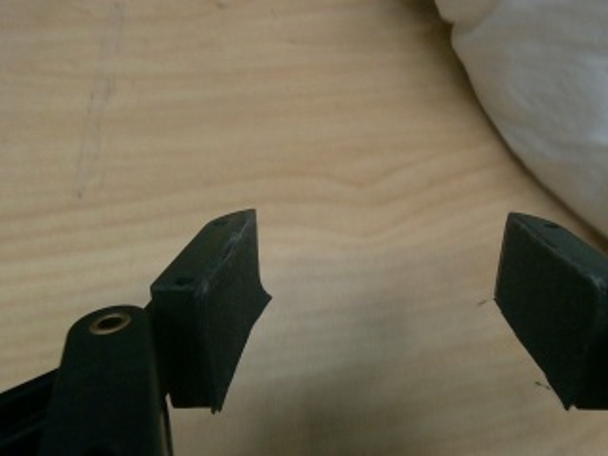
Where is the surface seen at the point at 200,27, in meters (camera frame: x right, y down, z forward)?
(-0.060, -0.118, 0.249)

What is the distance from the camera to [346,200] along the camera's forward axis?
0.571ft

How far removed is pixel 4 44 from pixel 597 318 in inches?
12.28

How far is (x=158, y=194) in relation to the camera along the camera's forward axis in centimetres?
18.4

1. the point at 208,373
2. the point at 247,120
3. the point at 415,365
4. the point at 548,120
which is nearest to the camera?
the point at 208,373

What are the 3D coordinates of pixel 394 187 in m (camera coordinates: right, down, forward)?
(0.039, -0.018, 0.175)

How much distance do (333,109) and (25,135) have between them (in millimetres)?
148

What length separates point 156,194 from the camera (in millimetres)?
184

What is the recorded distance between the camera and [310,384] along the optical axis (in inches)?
5.37

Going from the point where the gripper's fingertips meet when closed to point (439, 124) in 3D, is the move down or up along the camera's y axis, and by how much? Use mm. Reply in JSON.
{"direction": "up", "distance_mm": 57}

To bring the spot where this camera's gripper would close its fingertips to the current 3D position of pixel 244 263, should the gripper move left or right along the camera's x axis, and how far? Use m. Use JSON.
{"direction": "left", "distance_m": 0.033}

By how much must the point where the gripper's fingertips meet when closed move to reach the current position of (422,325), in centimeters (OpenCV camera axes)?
(2.2, 2.7, 3.1)

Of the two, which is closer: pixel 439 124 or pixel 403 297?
pixel 403 297

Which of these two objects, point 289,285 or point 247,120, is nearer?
point 289,285

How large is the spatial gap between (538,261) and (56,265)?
16.9cm

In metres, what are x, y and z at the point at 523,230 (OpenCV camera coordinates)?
(0.051, 0.001, 0.092)

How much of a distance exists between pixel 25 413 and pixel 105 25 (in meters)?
0.252

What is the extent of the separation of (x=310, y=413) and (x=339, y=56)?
18.1cm

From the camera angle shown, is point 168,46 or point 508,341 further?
point 168,46

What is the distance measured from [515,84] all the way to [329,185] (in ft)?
0.316

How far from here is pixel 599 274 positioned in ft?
0.231

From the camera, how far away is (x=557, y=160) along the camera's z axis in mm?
164

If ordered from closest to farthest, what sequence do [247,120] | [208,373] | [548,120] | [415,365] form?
[208,373]
[415,365]
[548,120]
[247,120]

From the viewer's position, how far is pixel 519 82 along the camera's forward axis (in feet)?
0.577

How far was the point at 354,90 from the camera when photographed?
0.210m

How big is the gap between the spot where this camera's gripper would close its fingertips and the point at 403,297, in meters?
0.044

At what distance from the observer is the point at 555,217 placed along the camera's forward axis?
6.37 inches
